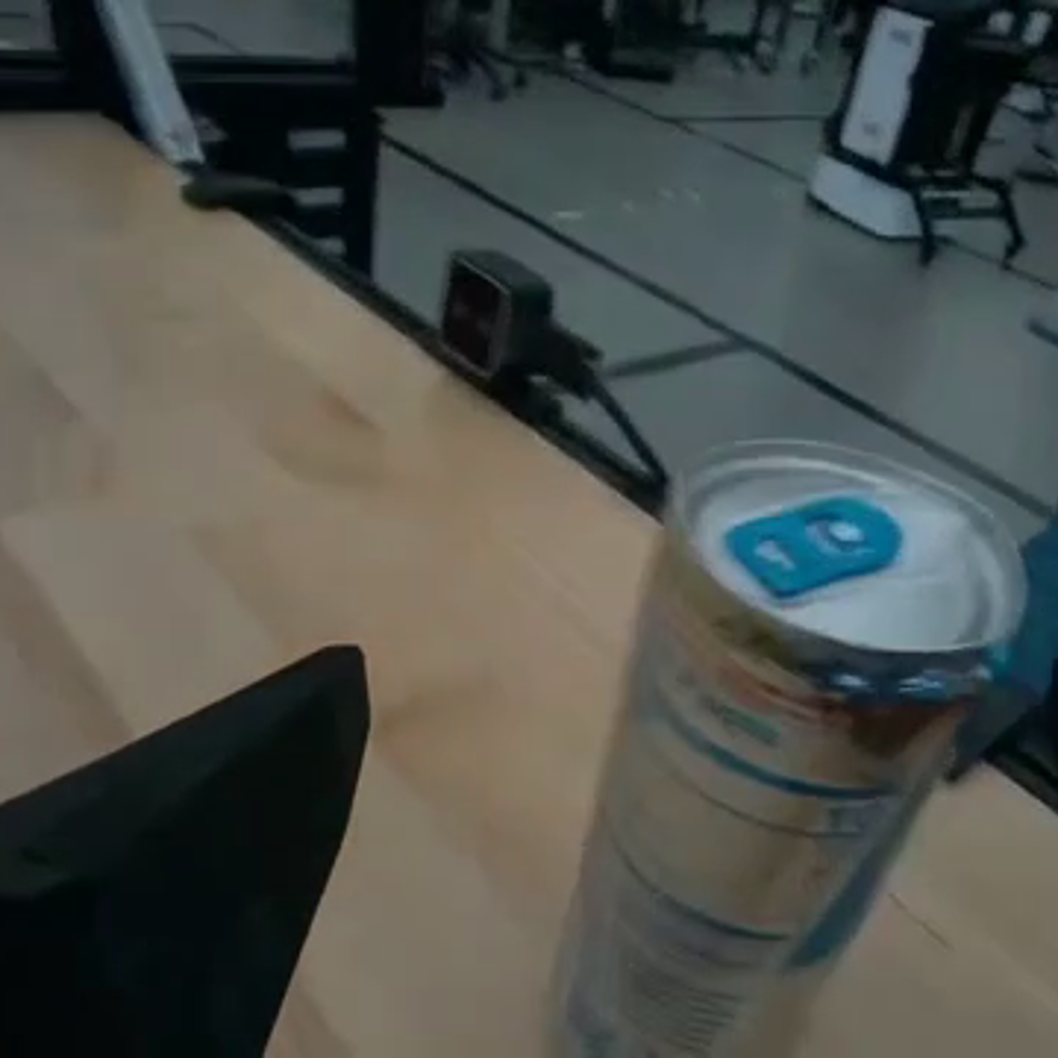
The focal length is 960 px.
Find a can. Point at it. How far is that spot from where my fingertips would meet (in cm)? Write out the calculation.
Where the fingertips would meet: pixel (735, 704), depth ≈ 11.0 cm
Can: pixel (794, 733), depth ≈ 13.2 cm
Forward = object depth − fingertip depth = 13.2 − 11.0 = 2.2 cm
Right of the fingertips ≈ 1.0 cm
Down from the fingertips ≈ 0.8 cm
Total distance = √(forward² + right² + down²) = √(2.2² + 1.0² + 0.8²) = 2.5 cm
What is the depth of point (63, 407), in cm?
36.5
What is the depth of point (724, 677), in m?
0.132
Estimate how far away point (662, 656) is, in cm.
13.9
